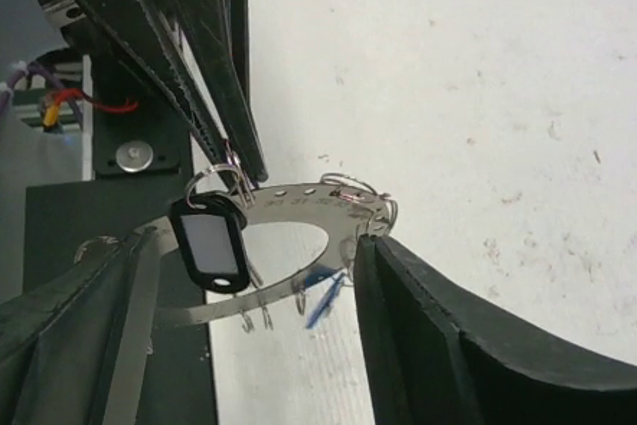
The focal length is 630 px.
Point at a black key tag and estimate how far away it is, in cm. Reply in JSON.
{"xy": [209, 222], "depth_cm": 19.3}
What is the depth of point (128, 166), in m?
0.51
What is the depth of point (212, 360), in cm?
44.1
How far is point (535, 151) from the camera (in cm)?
53.9
